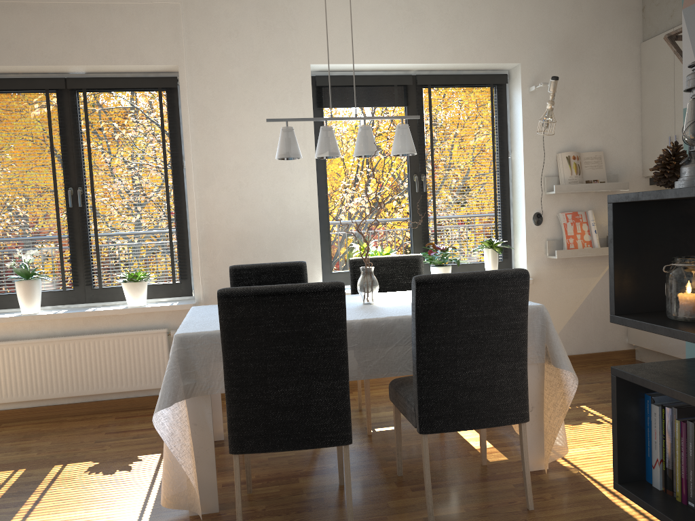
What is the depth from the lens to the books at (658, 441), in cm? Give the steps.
Edges: (663, 394), (647, 481)
Real size parallel to the image plane: about 20.8 cm
Size in the image = sqrt((663 - 647)^2 + (481 - 394)^2) = 88 px
Focal length: about 600 px
Distance from the camera = focal length * real size / size in the image = 600 * 20.8 / 88 = 141.8 cm
